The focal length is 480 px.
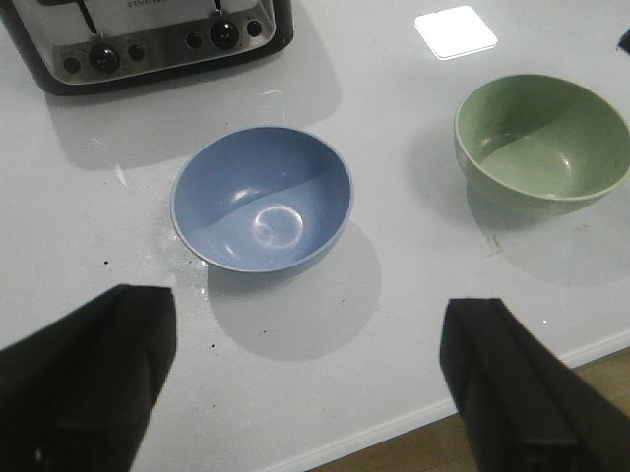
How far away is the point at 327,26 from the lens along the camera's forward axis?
55.9 cm

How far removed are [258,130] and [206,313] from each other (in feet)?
0.492

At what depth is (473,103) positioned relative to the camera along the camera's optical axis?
0.411m

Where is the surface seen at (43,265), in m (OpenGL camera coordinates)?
(-0.218, -0.042, -0.391)

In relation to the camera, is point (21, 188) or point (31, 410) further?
point (21, 188)

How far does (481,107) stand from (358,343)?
0.229 meters

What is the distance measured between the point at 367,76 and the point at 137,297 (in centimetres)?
44.7

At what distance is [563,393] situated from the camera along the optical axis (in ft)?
0.255

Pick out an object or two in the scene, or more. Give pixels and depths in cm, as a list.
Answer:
- blue bowl [263, 200]: 41.3 cm

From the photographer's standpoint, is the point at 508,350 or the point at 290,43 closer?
the point at 508,350

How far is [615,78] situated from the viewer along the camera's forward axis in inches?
19.35

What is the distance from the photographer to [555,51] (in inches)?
20.39

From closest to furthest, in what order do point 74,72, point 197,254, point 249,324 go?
point 197,254 < point 249,324 < point 74,72

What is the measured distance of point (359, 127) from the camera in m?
0.467

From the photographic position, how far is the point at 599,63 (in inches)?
19.87

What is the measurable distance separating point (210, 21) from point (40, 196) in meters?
0.225

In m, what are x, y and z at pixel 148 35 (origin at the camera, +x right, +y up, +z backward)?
(-0.160, 0.170, -0.463)

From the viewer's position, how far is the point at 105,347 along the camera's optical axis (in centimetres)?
8.7
